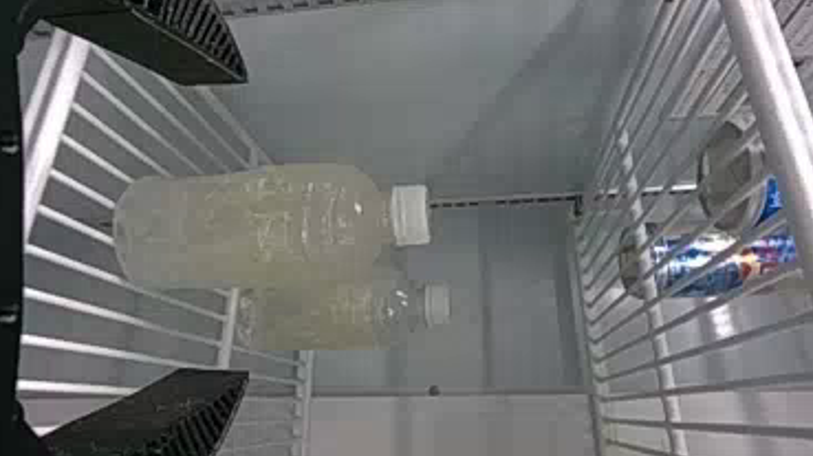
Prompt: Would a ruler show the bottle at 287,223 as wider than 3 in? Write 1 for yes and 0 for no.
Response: 0

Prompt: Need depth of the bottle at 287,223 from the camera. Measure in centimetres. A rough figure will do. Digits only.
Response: 22

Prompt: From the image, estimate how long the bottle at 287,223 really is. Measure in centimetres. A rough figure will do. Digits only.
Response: 15

